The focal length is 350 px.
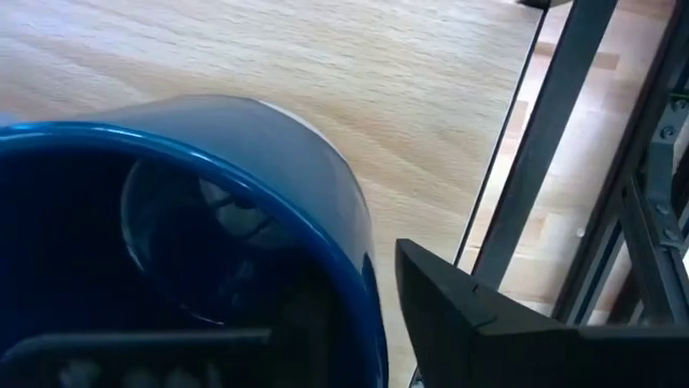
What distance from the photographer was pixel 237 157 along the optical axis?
0.227 ft

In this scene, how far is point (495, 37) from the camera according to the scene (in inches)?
5.01

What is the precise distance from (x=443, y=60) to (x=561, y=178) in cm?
22.0

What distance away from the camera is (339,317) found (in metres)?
0.079

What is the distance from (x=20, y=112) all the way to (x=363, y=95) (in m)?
0.136

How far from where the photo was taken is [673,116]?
248 millimetres

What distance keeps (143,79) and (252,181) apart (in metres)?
0.099

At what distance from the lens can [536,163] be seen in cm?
10.9

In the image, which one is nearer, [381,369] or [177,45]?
[381,369]

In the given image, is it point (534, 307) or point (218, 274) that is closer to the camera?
point (218, 274)

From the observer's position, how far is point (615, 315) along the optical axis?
32.3 cm

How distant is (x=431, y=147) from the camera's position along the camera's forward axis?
140mm

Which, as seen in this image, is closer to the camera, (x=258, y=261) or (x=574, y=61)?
(x=574, y=61)

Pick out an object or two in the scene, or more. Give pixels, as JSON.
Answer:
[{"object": "blue mug", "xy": [215, 130]}]

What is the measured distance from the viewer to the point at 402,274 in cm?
9.6

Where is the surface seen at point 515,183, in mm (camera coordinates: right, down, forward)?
(55, -3, 111)

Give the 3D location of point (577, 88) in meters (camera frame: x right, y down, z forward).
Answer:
(0.069, -0.030, 0.102)

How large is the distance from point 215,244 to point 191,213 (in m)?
0.016
